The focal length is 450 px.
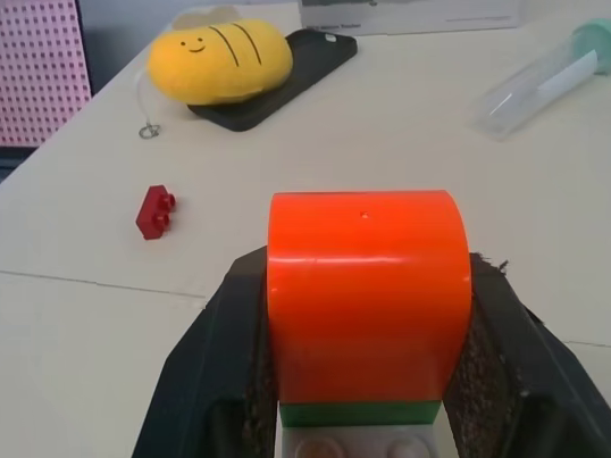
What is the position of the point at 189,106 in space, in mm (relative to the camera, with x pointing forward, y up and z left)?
(390, 106, 101)

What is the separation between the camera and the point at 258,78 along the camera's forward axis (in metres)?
0.35

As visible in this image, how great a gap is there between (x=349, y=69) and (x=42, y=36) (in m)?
0.50

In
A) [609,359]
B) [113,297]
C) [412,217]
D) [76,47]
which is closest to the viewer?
[412,217]

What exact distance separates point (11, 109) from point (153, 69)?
0.49m

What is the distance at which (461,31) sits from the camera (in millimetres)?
425

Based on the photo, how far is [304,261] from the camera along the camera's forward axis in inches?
2.78

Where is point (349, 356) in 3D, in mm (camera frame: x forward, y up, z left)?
(74, -21, -7)

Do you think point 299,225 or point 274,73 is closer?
point 299,225

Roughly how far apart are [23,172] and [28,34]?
1.299ft

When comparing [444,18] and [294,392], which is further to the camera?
[444,18]

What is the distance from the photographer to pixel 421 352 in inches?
2.90

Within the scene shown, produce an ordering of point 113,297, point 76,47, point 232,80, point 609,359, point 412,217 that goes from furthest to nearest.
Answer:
point 76,47 > point 232,80 > point 113,297 > point 609,359 > point 412,217

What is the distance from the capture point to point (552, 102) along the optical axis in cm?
31.6

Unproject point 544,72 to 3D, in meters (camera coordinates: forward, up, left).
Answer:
(0.329, 0.117, -0.178)

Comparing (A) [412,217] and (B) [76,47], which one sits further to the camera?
(B) [76,47]

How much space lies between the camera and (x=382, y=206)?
7.8cm

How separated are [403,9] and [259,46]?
160 mm

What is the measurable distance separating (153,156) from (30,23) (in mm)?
461

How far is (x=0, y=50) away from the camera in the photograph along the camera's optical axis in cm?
67.4

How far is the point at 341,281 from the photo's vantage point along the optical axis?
69mm

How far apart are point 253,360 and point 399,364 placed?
0.03 meters

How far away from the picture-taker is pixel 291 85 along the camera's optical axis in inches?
15.21
